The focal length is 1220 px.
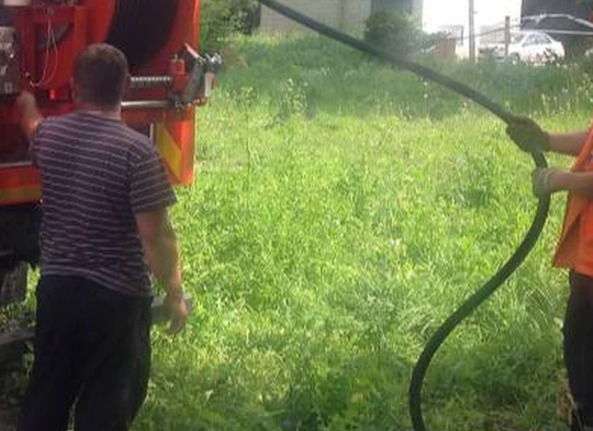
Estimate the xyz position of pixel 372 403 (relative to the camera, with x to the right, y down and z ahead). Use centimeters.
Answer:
(31, 77, 502)

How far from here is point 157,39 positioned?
518 cm

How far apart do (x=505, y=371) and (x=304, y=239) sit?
234cm

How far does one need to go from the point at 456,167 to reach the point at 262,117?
19.9 feet

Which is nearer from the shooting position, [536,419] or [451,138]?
[536,419]

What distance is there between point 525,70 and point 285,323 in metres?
15.5

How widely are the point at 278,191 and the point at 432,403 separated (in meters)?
4.07

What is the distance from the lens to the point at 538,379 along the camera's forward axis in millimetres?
5579

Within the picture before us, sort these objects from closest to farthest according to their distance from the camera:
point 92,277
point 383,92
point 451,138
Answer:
point 92,277 → point 451,138 → point 383,92

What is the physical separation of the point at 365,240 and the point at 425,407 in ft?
8.89

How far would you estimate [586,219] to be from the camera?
440 centimetres

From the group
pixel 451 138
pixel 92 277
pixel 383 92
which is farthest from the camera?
pixel 383 92

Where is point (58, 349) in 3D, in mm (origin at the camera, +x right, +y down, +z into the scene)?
(-816, 461, 4184)

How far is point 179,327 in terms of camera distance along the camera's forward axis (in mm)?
4417

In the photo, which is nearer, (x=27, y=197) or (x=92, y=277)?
(x=92, y=277)

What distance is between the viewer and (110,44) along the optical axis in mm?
4925

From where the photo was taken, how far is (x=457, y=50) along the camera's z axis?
104ft

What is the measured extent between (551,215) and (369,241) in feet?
4.62

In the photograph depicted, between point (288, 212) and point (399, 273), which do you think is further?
point (288, 212)

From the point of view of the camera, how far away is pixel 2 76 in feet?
15.5

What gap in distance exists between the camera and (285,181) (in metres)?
9.69

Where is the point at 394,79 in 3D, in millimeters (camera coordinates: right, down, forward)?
(1671, -2331, 20981)

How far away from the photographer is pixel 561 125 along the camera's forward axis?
1418 cm
